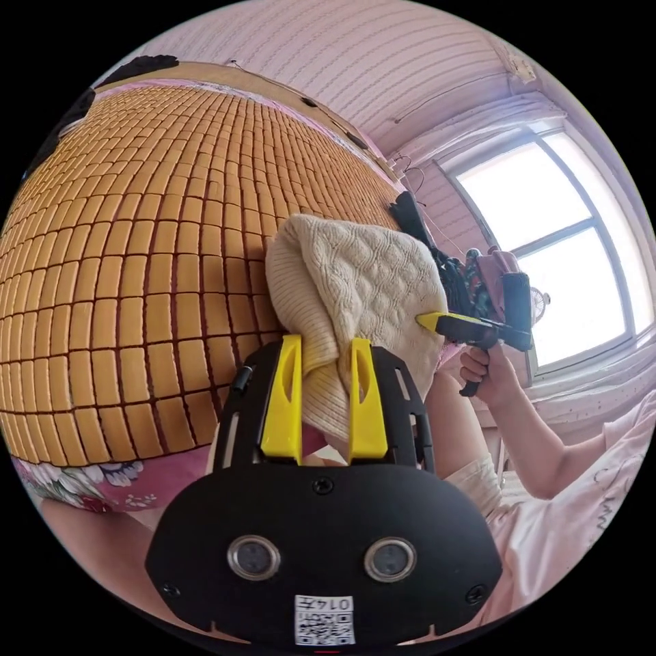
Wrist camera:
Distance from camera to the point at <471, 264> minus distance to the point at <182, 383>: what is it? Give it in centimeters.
45
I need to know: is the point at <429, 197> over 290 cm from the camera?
no
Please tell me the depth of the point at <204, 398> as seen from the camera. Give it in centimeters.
13
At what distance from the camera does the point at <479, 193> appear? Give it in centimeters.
123
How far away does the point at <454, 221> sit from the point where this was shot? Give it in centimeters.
135
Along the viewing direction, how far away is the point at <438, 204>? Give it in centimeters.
142
